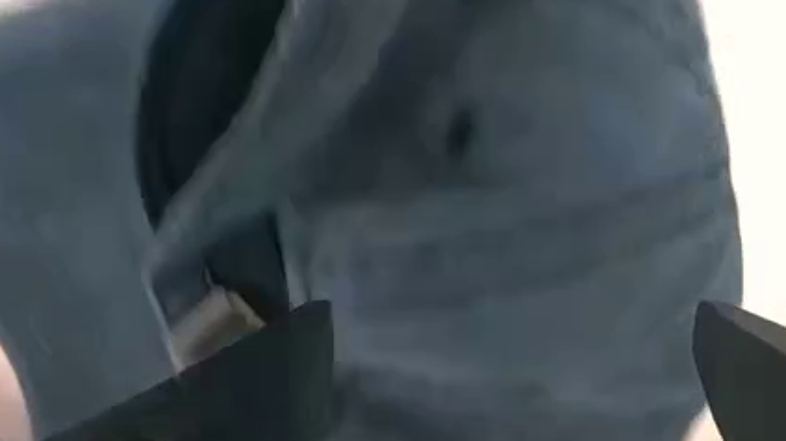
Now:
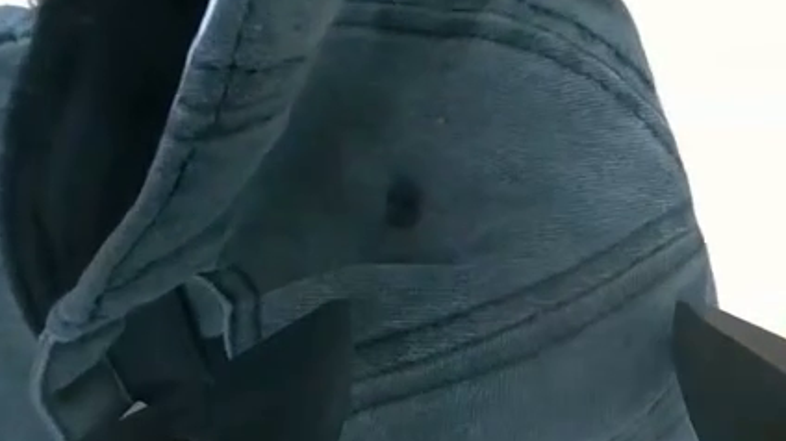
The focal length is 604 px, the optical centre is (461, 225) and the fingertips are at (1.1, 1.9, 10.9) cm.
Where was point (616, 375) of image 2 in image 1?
[633, 310]
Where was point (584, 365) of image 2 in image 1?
[601, 300]
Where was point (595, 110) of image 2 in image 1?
[647, 60]
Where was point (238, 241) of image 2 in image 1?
[323, 169]
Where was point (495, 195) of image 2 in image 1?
[544, 134]
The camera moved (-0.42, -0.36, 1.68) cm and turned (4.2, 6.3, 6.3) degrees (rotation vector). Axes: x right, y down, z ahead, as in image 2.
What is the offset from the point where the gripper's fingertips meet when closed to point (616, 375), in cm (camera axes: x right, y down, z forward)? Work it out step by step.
Match in image 1: (633, 310)
Lens distortion: small
Without the rotation = (633, 310) rotated by (-4.2, -6.3, -6.3) degrees = (575, 337)
Parallax in x = 575 − 616 = -41 px
Pixels from centre = 575 − 461 = 114 px
Depth = (focal length × move right − pixels from centre × move ahead) / parallax = (604 × (-0.42) − 114 × 1.68) / (-41) = (-253.68 − 191.52) / (-41) = -445.2 / (-41) = 10.9 cm
Right of the camera = (x − centre x) × depth / focal length = (616 − 461) × 10.9 / 604 = 2.8 cm
Down from the camera = (y − centre y) × depth / focal length = (375 − 225) × 10.9 / 604 = 2.7 cm
From the fingertips = (right, down, depth) − fingertips = (2.8, 2.7, 10.9) − (1.1, 1.9, 10.9) = (1.7, 0.8, 0.0) cm
Is that point where the fingertips would close? yes
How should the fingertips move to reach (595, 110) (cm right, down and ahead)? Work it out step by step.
Match in image 1: (647, 60)
Lens distortion: small
Without the rotation = (647, 60) rotated by (-4.2, -6.3, -6.3) degrees = (558, 95)
Parallax in x = 558 − 595 = -37 px
Pixels from centre = 558 − 461 = 97 px
Depth = (focal length × move right − pixels from centre × move ahead) / parallax = (604 × (-0.42) − 97 × 1.68) / (-37) = (-253.68 − 162.96) / (-37) = -416.64 / (-37) = 11.3 cm
Right of the camera = (x − centre x) × depth / focal length = (595 − 461) × 11.3 / 604 = 2.5 cm
Down from the camera = (y − centre y) × depth / focal length = (110 − 225) × 11.3 / 604 = -2.2 cm
From the fingertips = (right, down, depth) − fingertips = (2.5, -2.2, 11.3) − (1.1, 1.9, 10.9) = (1.4, -4.1, 0.4) cm
Is that point where the fingertips would close? no
